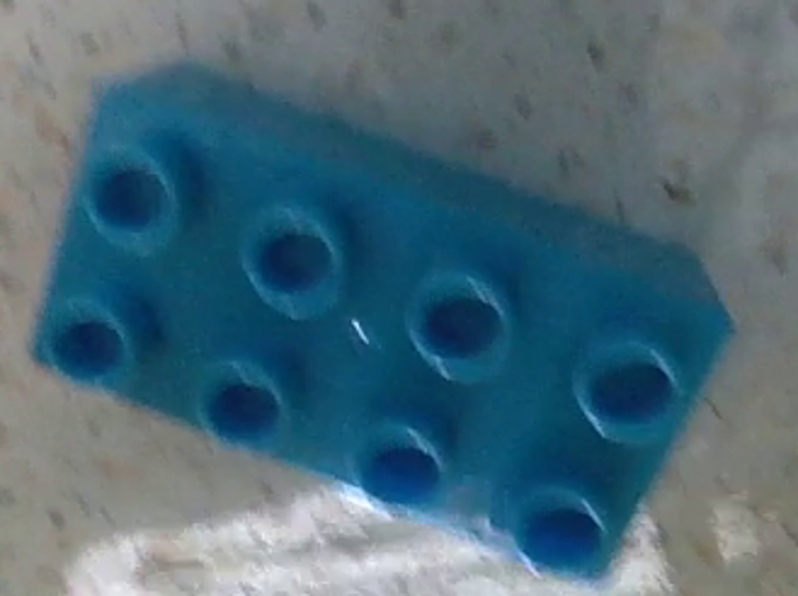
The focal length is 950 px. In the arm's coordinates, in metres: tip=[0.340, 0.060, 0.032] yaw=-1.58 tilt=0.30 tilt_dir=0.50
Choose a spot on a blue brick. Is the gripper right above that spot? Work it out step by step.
Blue brick: pixel (386, 321)
Going straight down, the gripper lands at: (386, 535)
Error right in the image ≈ 0.000 m
Error up in the image ≈ 0.023 m
Image right, in the arm's axes = (cos(yaw), sin(yaw)) = (cos(-1.58), sin(-1.58)) = (-0.009, -1.000)
Image up, in the arm's axes = (-sin(yaw), cos(yaw)) = (1.000, -0.009)
Move = error right · image right + error up · image up = 0.000 · (-0.009, -1.000) + 0.023 · (1.000, -0.009) = (0.023, 0.000) m
Goal = tip + move = (0.340, 0.060) + (0.023, 0.000) = (0.363, 0.060) m
Length of the move = √(0.023² + 0.000²) = 0.023 m
Lined up (within 0.02 m)? 0.023 ≥ 0.02, so no
